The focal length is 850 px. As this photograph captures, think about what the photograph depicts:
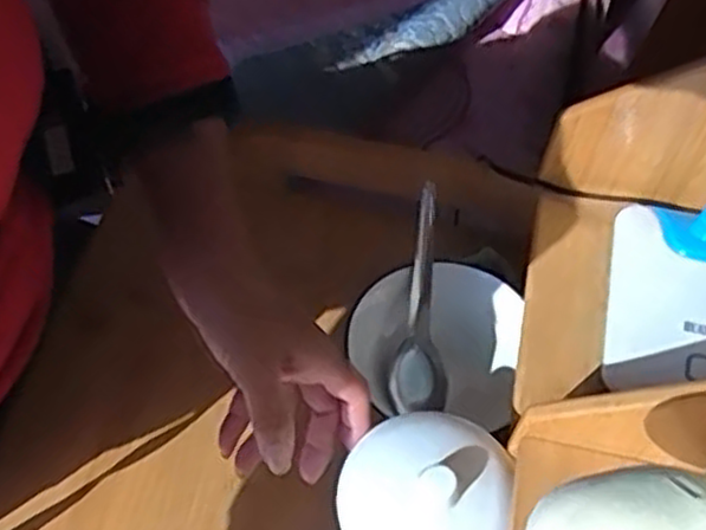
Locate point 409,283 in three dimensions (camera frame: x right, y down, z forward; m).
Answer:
(0.038, 0.012, 0.571)

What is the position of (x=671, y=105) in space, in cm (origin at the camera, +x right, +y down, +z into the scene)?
(19.4, -9.7, 52.4)

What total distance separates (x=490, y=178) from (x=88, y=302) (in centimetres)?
31.0

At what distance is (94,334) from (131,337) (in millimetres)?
28

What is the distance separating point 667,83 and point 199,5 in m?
0.279

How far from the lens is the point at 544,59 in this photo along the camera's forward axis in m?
1.047

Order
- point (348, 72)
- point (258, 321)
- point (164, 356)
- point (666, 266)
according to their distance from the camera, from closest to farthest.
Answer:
point (258, 321) < point (666, 266) < point (164, 356) < point (348, 72)

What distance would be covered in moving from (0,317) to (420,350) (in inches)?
10.94

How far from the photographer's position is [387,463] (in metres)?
0.473

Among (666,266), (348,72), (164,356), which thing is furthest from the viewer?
(348,72)

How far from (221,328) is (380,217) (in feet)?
0.931

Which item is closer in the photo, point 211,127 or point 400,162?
point 211,127

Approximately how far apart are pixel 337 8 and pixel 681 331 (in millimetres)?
729

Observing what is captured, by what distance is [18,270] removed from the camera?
420 millimetres

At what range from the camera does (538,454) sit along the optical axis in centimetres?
44.8

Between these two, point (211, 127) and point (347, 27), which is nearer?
point (211, 127)

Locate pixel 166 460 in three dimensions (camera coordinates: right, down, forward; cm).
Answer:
(-12.3, 12.9, 56.3)

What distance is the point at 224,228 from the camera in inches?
16.72

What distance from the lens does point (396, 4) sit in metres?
1.073

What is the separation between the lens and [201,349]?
0.631 meters

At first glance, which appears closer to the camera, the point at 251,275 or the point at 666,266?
the point at 251,275

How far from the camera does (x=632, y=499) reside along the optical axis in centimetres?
27.0

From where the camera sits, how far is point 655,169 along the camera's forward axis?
573 millimetres
